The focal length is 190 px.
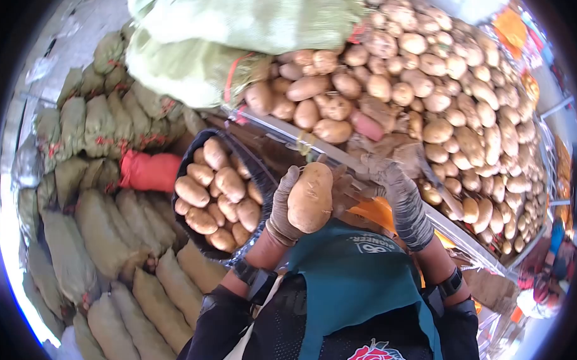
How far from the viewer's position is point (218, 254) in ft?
2.131

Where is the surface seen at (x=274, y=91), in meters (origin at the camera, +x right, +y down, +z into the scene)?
(-0.036, -0.224, 0.453)

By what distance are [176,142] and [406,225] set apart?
5.583 ft

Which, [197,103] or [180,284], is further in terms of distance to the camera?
[180,284]

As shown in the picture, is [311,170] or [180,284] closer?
[311,170]

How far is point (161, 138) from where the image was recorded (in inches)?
53.14

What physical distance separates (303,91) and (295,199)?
26.6 centimetres

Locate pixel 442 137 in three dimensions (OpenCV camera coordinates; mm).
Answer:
(376, -110, 354)

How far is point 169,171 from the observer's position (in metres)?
1.156

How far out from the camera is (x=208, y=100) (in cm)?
43.2

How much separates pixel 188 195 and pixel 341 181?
0.503 m

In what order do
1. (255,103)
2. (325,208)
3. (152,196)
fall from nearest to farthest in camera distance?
1. (325,208)
2. (255,103)
3. (152,196)

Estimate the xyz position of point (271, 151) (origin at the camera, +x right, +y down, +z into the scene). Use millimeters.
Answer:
(-94, -157, 1073)

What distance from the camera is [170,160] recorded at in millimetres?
1215

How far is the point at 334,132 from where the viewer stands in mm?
420

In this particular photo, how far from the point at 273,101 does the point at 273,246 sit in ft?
1.113

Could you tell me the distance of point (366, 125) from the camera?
1.338ft

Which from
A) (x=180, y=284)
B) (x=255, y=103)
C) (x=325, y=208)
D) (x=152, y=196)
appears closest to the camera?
(x=325, y=208)

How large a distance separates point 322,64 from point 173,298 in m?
1.335

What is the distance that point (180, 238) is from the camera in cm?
126.7

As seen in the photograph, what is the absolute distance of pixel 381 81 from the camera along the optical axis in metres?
0.394

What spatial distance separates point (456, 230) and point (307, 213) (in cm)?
43.0
